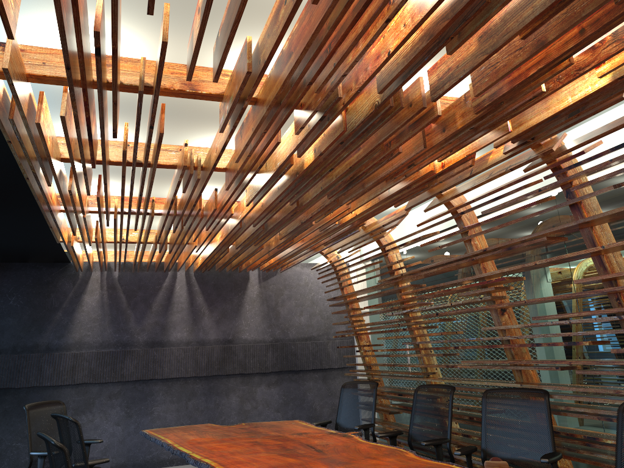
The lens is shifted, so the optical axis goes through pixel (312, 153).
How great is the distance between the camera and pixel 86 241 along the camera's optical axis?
652 cm

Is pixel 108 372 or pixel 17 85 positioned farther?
pixel 108 372

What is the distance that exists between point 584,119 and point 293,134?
1883 millimetres

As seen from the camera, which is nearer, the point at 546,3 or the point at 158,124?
the point at 546,3

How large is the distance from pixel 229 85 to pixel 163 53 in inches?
26.8

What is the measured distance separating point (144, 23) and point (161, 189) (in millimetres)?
3620

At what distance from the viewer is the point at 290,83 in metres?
2.86

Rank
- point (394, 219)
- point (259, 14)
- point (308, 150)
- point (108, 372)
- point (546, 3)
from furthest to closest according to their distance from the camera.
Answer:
point (108, 372), point (394, 219), point (308, 150), point (259, 14), point (546, 3)

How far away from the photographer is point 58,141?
4182 mm

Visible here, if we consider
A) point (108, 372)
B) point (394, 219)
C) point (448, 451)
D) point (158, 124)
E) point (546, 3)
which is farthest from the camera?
point (108, 372)

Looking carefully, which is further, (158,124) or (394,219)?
(394,219)

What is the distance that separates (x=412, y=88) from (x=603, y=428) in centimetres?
391

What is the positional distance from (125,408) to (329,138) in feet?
21.5

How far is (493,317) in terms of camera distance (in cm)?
500

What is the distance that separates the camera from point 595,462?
13.0 ft

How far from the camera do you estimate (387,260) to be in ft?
21.7

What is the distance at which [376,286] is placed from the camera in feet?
21.8

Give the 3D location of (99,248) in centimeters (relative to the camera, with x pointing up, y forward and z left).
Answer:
(-123, 696, 277)

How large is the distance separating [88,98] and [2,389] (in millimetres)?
6768

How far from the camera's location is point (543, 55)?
9.00 ft

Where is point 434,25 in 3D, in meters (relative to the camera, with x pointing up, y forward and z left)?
(0.58, 2.44, -0.56)

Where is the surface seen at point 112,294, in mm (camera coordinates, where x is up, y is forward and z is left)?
(-2230, 8463, 3160)

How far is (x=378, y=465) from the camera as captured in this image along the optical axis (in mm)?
3769
